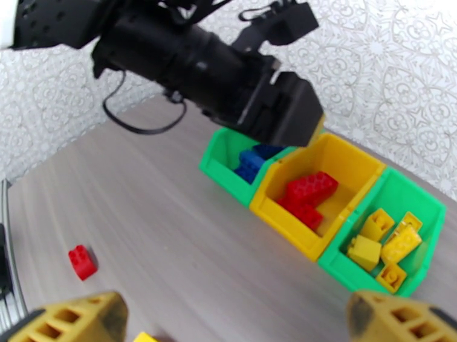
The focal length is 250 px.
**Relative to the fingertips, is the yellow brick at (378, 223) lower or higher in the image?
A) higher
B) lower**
A) higher

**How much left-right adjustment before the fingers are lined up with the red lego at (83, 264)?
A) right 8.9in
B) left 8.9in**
B) left 8.9in

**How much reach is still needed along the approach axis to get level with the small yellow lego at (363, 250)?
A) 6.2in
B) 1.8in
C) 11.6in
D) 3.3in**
A) 6.2in

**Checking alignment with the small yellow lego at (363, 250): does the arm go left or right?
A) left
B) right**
B) right

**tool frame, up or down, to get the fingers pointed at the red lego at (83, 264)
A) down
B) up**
A) down

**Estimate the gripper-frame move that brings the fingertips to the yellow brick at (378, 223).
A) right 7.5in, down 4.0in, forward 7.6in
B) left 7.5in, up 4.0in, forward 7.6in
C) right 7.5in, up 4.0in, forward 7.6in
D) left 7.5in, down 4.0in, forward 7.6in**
A) right 7.5in, down 4.0in, forward 7.6in

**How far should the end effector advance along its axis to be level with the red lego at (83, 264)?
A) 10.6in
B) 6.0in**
B) 6.0in

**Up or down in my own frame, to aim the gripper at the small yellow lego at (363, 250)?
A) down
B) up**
A) down

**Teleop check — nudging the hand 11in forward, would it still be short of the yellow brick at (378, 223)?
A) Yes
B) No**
B) No

